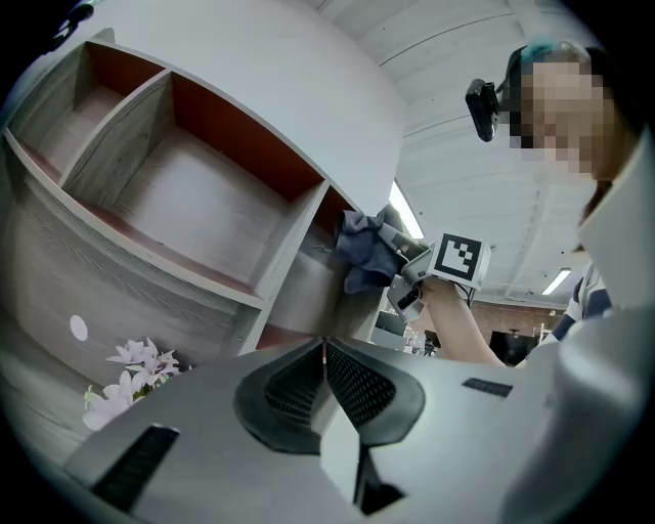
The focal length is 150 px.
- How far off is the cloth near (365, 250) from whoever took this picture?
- Roughly 11.2 inches.
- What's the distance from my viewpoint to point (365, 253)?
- Roughly 11.3 inches.
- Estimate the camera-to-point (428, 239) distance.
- Roughly 104.3 inches.
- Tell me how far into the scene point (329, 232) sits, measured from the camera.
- Roughly 16.1 inches.
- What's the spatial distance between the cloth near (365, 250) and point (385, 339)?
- Roughly 89.3 inches.
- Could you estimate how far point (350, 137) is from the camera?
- Roughly 17.6 inches.
